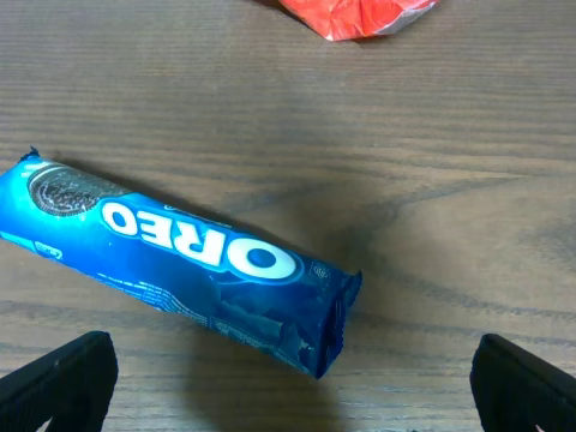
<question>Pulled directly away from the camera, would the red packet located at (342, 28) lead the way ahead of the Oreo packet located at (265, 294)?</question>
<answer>yes</answer>
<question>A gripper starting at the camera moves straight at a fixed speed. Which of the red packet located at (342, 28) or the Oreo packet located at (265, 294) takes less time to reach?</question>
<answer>the Oreo packet</answer>
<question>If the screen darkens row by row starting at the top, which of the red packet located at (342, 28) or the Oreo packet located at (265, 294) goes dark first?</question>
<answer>the red packet</answer>
